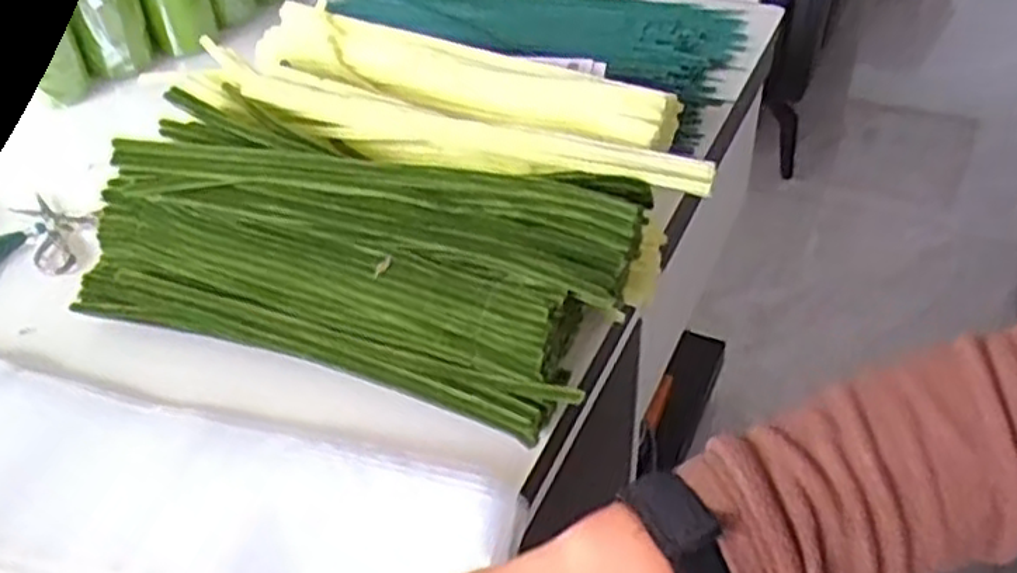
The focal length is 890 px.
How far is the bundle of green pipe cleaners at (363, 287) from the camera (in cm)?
51.4
